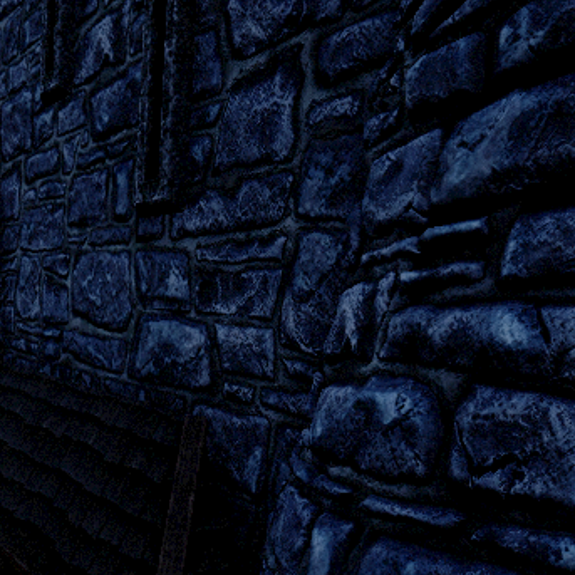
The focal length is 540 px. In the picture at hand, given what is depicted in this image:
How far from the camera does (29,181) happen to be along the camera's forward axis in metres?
6.69

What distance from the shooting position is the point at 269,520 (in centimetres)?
343

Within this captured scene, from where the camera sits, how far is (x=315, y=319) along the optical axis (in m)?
3.39

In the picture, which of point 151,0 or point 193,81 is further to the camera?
point 151,0

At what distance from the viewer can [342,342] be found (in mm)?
2997

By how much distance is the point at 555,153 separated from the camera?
7.11 ft

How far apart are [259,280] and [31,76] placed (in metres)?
4.87

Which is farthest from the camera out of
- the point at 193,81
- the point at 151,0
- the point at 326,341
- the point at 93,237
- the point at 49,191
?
the point at 49,191

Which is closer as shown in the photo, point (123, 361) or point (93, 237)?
point (123, 361)

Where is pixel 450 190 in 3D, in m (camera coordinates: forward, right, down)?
(2.43, 0.70, -0.40)

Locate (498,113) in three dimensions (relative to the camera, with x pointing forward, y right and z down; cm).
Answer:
(235, 86, -69)

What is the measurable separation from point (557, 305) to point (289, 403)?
6.17ft

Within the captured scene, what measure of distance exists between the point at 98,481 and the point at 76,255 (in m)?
2.62

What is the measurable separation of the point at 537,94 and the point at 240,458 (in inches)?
110

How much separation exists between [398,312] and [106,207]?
370cm

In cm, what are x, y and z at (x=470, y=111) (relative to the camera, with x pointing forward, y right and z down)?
(259, 82, -77)

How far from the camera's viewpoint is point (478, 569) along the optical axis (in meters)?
1.92

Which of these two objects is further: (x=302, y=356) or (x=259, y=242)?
(x=259, y=242)

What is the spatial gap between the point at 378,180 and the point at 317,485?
1634 mm

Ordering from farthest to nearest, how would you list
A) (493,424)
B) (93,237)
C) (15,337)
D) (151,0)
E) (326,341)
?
(15,337)
(93,237)
(151,0)
(326,341)
(493,424)

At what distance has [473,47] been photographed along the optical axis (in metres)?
2.54

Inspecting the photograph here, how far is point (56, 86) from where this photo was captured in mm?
6046

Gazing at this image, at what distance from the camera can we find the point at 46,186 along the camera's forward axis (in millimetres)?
6340
